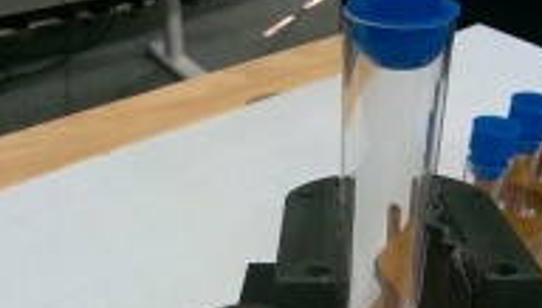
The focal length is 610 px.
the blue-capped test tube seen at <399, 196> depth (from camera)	3 inches
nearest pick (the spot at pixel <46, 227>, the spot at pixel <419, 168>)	The spot at pixel <419, 168>
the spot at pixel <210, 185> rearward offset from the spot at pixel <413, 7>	13 inches
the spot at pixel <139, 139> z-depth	19 inches
